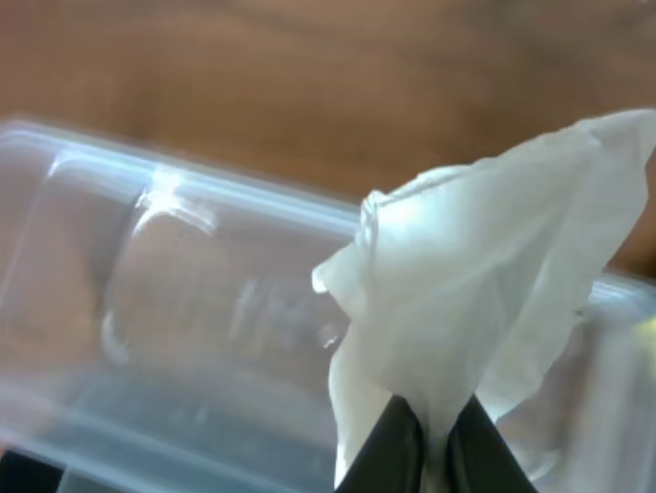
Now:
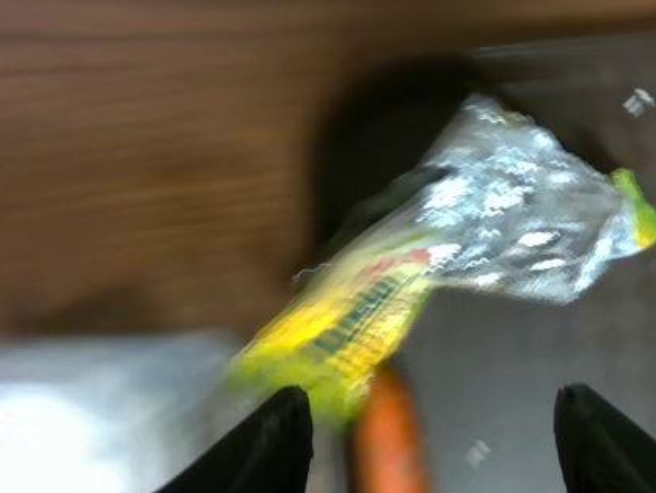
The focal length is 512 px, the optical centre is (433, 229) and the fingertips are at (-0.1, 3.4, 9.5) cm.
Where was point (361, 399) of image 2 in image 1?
out of view
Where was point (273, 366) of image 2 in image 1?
[650, 336]
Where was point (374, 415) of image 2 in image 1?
out of view
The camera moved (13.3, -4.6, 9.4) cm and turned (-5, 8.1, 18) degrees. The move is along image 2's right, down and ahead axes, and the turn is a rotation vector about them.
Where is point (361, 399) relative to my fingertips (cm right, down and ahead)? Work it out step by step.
Same point in image 1: out of view, so can't triangulate
Depth by eye ≈ 18.6 cm
Right of the camera = (x - centre x) × depth / focal length = (361 - 433) × 18.6 / 512 = -2.6 cm
Down from the camera = (y - centre y) × depth / focal length = (399 - 229) × 18.6 / 512 = 6.2 cm
From the fingertips = (right, down, depth) - fingertips = (-2.6, 6.2, 18.6) - (-0.1, 3.4, 9.5) = (-2.5, 2.8, 9.1) cm
Would closing now pinch that exact spot? no
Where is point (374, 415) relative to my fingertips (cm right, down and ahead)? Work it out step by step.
Same point in image 1: out of view, so can't triangulate
Depth by eye ≈ 18.4 cm
Right of the camera = (x - centre x) × depth / focal length = (374 - 433) × 18.4 / 512 = -2.1 cm
Down from the camera = (y - centre y) × depth / focal length = (415 - 229) × 18.4 / 512 = 6.7 cm
From the fingertips = (right, down, depth) - fingertips = (-2.1, 6.7, 18.4) - (-0.1, 3.4, 9.5) = (-2.0, 3.3, 8.9) cm
Would closing now pinch that exact spot? no
